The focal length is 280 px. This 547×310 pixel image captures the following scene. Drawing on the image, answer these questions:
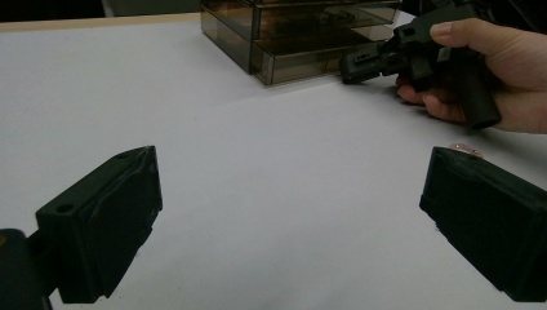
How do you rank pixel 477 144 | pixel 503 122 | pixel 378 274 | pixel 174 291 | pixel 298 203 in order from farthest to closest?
1. pixel 477 144
2. pixel 503 122
3. pixel 298 203
4. pixel 378 274
5. pixel 174 291

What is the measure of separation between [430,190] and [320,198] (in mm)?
105

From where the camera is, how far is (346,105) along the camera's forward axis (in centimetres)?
28.8

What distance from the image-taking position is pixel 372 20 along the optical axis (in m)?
0.36

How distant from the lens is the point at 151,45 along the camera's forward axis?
330 mm

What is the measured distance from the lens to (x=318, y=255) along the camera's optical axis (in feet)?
0.52

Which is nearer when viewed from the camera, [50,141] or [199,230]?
[199,230]

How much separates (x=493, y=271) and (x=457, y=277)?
112 millimetres

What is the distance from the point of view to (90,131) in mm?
209

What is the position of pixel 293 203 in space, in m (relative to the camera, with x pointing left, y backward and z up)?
(-0.014, -0.185, -0.032)

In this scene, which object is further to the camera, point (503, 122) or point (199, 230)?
point (503, 122)

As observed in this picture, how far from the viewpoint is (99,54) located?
0.30 meters

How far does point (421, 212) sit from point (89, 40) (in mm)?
380

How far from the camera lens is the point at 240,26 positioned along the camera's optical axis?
29.3cm

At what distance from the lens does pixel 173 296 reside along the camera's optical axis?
0.438ft

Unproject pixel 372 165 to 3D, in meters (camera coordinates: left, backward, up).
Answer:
(-0.080, -0.224, -0.009)

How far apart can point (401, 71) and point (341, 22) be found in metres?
0.10

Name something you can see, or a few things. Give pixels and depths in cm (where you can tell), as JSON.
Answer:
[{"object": "ring", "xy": [466, 150]}, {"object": "box", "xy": [290, 32], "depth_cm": 30.3}]
